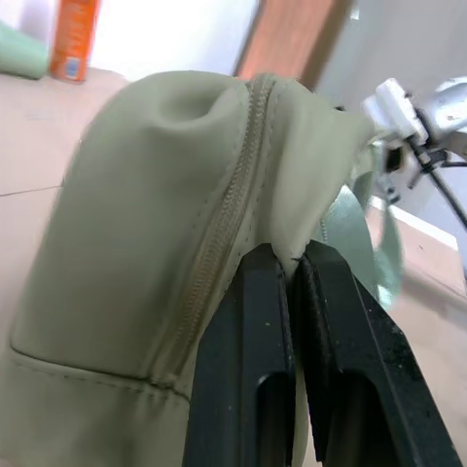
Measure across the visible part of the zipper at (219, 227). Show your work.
Actual size: about 8.7 cm
Endpoints: (165, 383), (273, 75)
Size in the image = sqrt((273 - 165)^2 + (383 - 75)^2) = 326 px
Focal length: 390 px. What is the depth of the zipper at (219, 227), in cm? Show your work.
Distance from the camera = focal length * actual size / size in the image = 390 * 8.7 / 326 = 10.4 cm
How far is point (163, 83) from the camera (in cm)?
11.1
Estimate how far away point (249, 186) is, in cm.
9.8
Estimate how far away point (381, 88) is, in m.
0.353
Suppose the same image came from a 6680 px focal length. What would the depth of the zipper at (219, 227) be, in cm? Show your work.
Distance from the camera = focal length * actual size / size in the image = 6680 * 8.7 / 326 = 178.3 cm
